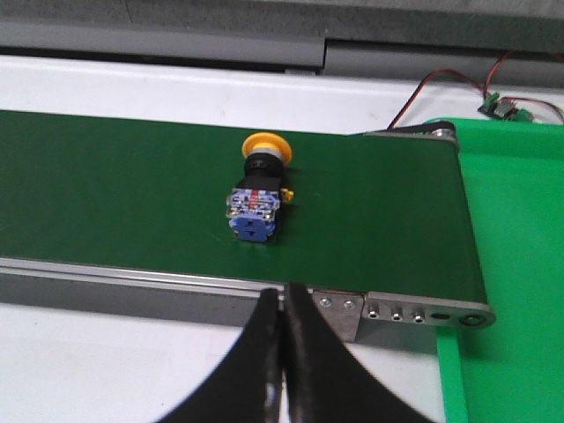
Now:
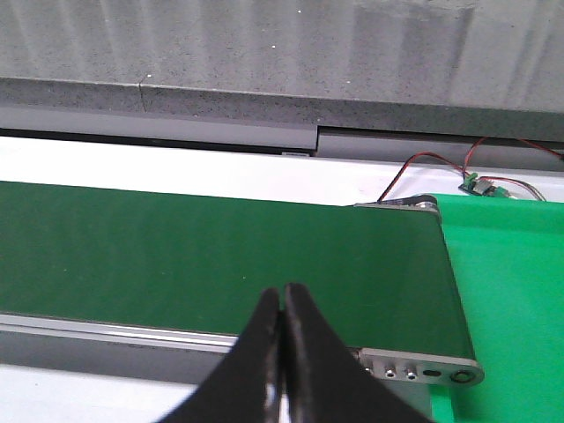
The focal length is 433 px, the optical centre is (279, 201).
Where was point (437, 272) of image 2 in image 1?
[451, 209]
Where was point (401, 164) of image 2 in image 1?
[417, 83]
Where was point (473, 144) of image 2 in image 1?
[498, 59]
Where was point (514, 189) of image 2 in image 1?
[538, 112]
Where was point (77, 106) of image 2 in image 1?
[55, 17]
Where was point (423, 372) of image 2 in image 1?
[431, 315]
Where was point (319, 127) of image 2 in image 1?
[327, 40]
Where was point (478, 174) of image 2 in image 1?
[501, 94]
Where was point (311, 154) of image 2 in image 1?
[317, 72]
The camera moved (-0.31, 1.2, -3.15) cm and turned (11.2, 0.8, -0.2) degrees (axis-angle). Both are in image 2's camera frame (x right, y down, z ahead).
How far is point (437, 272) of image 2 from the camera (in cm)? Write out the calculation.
Match in image 1: (451, 209)
Lens distortion: small
Corrected for the turn = (451, 209) rotated by (-11.2, -0.8, 0.2) degrees = (448, 295)
Disparity in y = 295 - 272 = 23 px
Pixels from centre = 295 - 201 = 94 px
Depth = (focal length · move down - pixels from centre · move ahead) / disparity = (433 · 1.2 - 94 · (-3.15)) / 23 = (519.6 - (-296.1)) / 23 = 815.7 / 23 = 35.5 cm
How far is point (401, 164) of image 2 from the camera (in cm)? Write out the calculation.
Match in image 1: (417, 83)
Lens distortion: small
Corrected for the turn = (417, 83) rotated by (-11.2, -0.8, 0.2) degrees = (406, 171)
Disparity in y = 171 - 164 = 7 px, too small to triangulate
Estimated depth ≈ 57.7 cm
